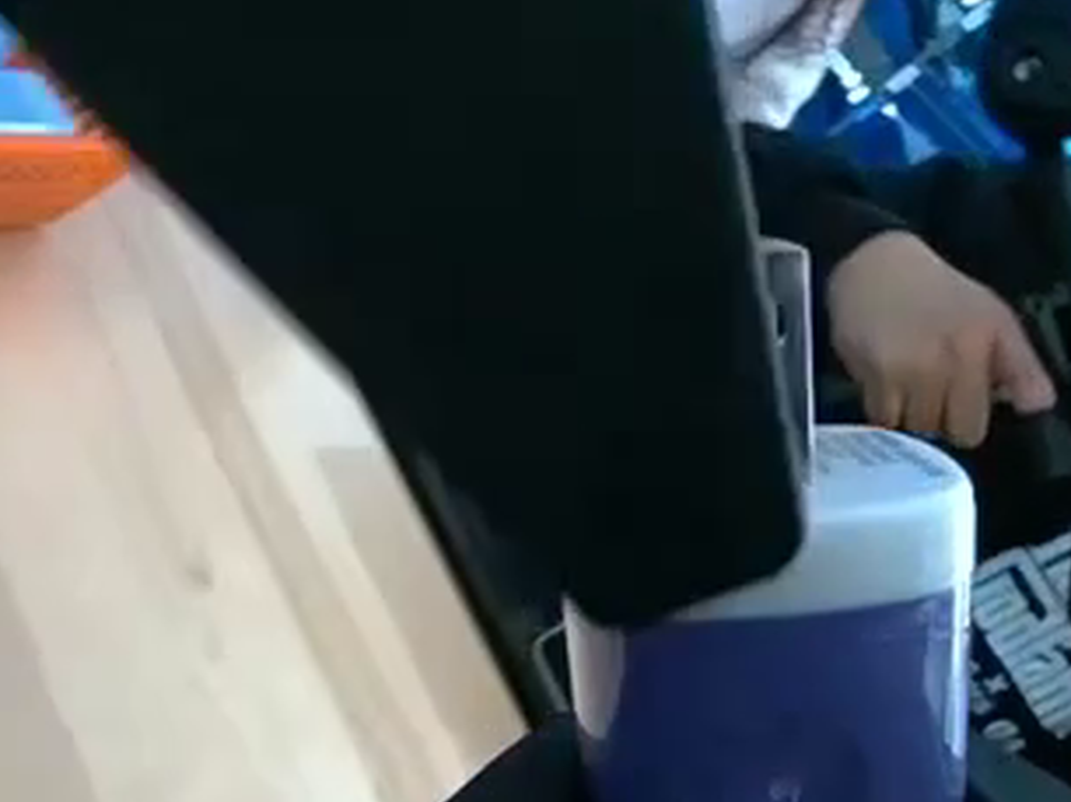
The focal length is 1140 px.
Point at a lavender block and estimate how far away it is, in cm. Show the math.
Position in the image: (782, 716)
Opposite edges: (579, 693), (967, 693)
Span in the image = 967 - 579 = 388 px
Physical span ~ 2.7 cm
Distance = focal length * physical span / span in the image = 1140 * 2.7 / 388 = 7.9 cm
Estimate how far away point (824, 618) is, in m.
0.074
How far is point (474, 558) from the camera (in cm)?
48.5
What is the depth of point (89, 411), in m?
0.373
